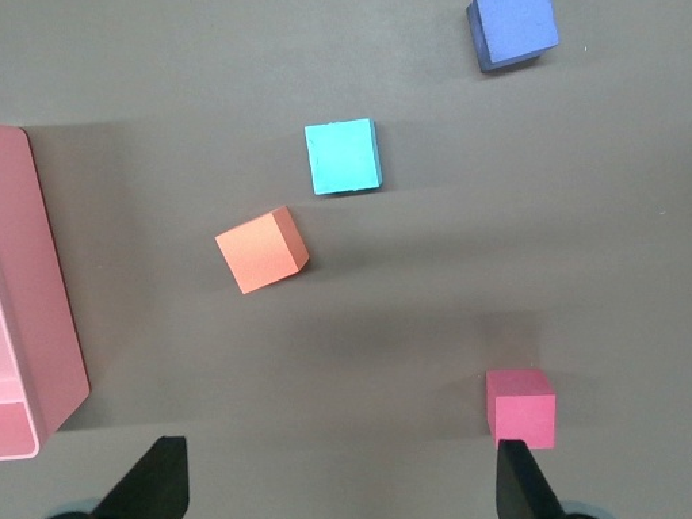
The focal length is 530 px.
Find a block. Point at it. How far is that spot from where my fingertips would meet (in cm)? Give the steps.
Where the fingertips would meet: pixel (345, 451), depth ≈ 16.4 cm
Block: pixel (513, 29), depth ≈ 43.2 cm
Forward = object depth - fingertip depth = 43.2 - 16.4 = 26.8 cm
Right of the fingertips ≈ 12.3 cm
Down from the fingertips ≈ -24.7 cm
Total distance = sqrt(forward^2 + right^2 + down^2) = sqrt(26.8^2 + 12.3^2 + (-24.7)^2) = 38.5 cm
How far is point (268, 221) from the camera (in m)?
0.478
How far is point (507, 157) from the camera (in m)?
0.515
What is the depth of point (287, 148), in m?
0.521
